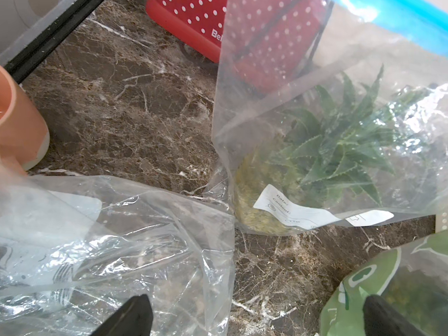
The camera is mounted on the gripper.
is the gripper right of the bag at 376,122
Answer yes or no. no
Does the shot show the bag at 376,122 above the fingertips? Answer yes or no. yes
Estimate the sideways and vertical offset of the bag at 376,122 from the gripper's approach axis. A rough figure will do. right by 0.07 m and up by 0.06 m
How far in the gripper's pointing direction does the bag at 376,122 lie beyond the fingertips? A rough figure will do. ~0.07 m
